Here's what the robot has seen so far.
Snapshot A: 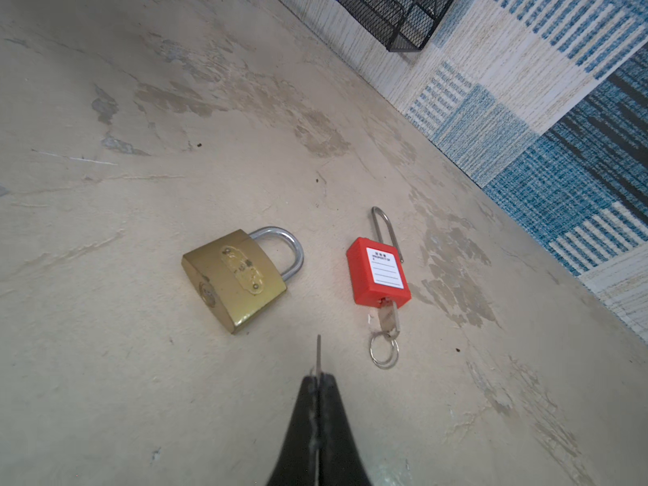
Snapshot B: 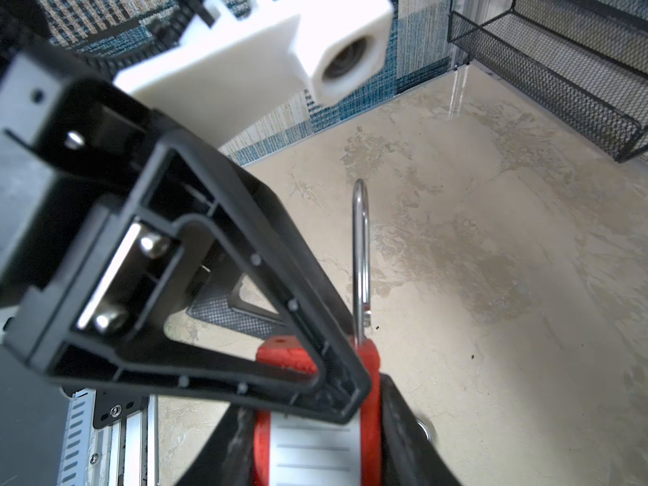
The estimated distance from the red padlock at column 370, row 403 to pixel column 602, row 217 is 447 mm.
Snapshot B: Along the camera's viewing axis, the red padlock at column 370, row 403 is 81 mm out.
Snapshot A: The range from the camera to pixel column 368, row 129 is 395 mm.
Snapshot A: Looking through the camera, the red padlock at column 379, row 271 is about 202 mm away.
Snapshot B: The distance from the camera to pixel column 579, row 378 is 283 mm.
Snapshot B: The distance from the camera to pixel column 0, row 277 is 58 mm.
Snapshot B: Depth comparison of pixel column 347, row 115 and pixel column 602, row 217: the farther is pixel column 347, row 115.
